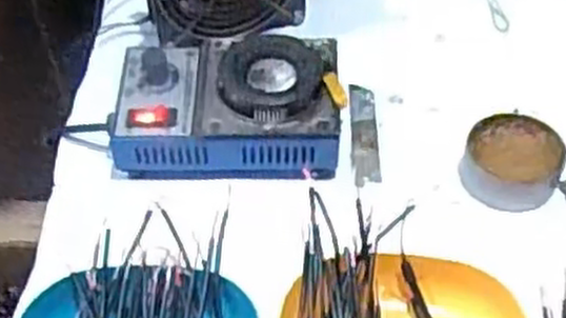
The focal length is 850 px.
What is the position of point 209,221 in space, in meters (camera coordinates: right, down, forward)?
(-0.043, 0.037, 0.494)

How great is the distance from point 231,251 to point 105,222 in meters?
0.078

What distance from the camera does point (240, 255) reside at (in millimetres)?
486

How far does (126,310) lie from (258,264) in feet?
0.259

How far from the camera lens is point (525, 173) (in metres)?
0.547

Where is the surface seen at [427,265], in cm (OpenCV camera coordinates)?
(8.4, 6.2, 49.3)

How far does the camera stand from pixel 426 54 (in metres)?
0.653

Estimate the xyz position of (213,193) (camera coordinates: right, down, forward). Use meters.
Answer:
(-0.042, 0.020, 0.504)

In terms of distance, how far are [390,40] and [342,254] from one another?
9.20 inches

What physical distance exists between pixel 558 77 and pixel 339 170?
19.1 centimetres

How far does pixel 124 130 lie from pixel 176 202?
79mm

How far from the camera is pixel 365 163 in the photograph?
1.890 feet

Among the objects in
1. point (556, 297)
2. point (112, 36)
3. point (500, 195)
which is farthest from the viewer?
point (112, 36)

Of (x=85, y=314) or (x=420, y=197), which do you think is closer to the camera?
(x=85, y=314)

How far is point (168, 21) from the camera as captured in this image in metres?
0.643

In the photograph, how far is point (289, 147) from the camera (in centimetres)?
55.1

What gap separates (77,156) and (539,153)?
309 mm

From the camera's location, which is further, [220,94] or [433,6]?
[433,6]

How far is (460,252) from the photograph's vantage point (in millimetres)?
491

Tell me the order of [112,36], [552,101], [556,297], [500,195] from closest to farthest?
[556,297]
[500,195]
[552,101]
[112,36]

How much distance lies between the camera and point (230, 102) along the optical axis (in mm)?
556

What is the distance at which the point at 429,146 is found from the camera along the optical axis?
0.592 metres

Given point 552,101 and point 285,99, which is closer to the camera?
point 285,99
